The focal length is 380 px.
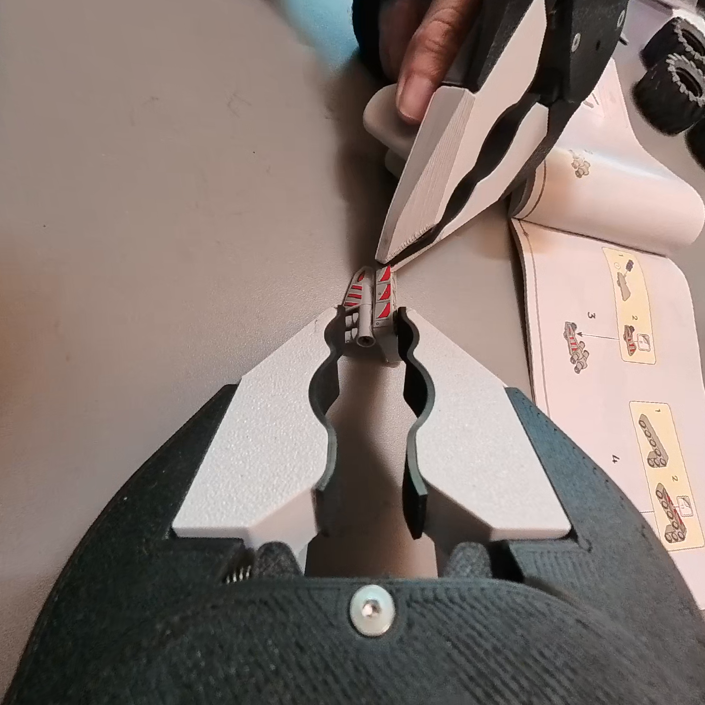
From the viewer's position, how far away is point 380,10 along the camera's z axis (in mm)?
175

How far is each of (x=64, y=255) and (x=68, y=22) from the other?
106mm

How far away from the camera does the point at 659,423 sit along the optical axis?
196mm

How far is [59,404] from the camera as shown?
12.2 centimetres

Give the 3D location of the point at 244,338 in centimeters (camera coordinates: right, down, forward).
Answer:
(-4.0, -0.5, 14.5)

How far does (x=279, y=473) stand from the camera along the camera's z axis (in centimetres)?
7.4

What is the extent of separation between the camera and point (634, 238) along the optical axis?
220 millimetres

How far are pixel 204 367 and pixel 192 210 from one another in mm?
64

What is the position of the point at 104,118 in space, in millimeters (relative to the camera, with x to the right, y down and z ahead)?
(-97, -91, 153)

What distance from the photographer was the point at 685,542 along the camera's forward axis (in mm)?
179

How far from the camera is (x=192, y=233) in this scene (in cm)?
15.0

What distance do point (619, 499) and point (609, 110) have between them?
32.4cm

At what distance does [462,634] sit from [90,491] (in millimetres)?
116

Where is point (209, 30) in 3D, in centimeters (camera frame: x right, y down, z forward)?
(-6.7, -15.1, 18.1)

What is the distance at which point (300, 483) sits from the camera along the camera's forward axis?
0.071 meters

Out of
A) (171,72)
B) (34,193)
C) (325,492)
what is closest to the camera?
(325,492)

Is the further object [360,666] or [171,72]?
[171,72]

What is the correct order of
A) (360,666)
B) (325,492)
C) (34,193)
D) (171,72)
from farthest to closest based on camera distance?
(171,72) → (34,193) → (325,492) → (360,666)

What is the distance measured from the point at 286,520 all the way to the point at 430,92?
150 millimetres

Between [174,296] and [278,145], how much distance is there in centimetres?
8.7

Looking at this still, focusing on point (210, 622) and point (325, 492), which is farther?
point (325, 492)

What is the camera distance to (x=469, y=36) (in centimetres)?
12.7
